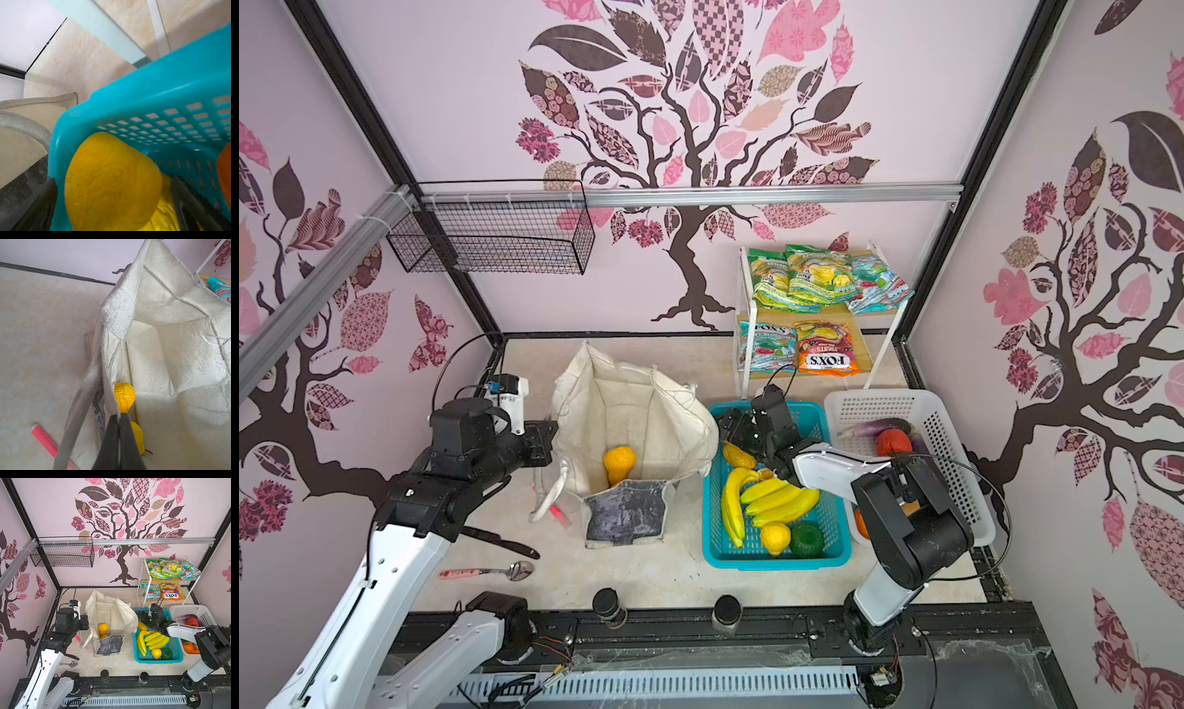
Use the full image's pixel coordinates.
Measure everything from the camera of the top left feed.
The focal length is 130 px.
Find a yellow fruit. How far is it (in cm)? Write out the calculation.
Pixel: (112, 180)
Opposite edges: (68, 169), (154, 214)
Span in the image = sqrt((154 - 68)^2 + (214 - 169)^2) = 97 px
True span ≈ 5.9 cm
Distance = focal length * true span / span in the image = 130 * 5.9 / 97 = 7.9 cm
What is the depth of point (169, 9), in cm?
16.6
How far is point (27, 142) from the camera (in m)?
0.176
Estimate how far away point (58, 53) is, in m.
0.394
